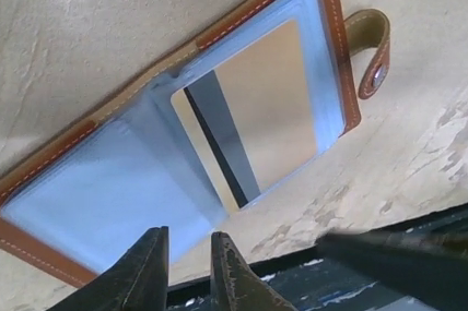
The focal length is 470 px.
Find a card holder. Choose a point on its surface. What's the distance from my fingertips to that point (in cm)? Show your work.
Where the fingertips would meet: pixel (188, 238), depth ≈ 14.8 cm
Card holder: pixel (240, 107), depth ≈ 18.3 cm
Forward = object depth - fingertip depth = 18.3 - 14.8 = 3.5 cm
Right of the fingertips ≈ 1.8 cm
Down from the fingertips ≈ -4.5 cm
Distance = √(forward² + right² + down²) = √(3.5² + 1.8² + (-4.5)²) = 6.0 cm
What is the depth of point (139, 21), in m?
0.15
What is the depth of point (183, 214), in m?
0.21
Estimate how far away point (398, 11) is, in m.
0.21
